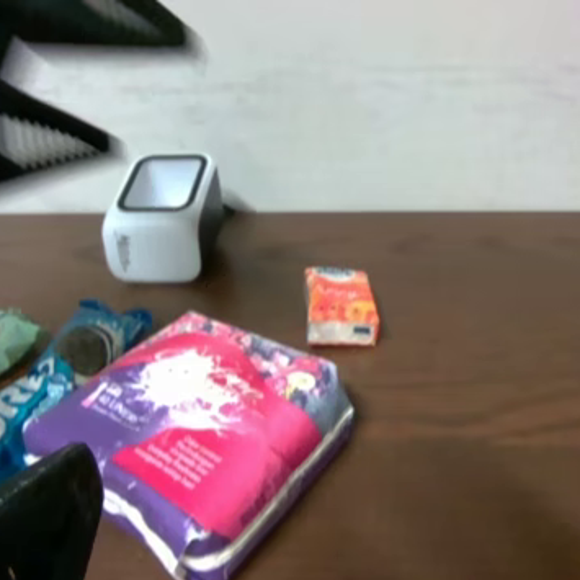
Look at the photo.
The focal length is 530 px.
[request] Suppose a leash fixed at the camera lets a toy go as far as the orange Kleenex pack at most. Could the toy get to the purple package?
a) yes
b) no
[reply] a
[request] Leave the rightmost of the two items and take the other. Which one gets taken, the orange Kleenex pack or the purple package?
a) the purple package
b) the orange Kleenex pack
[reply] a
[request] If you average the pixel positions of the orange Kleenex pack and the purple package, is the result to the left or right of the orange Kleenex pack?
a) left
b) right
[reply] a
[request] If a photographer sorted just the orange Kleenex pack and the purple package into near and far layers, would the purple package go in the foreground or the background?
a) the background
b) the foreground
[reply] b
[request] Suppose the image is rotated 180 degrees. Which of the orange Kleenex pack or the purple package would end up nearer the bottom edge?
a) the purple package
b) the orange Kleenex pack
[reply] b
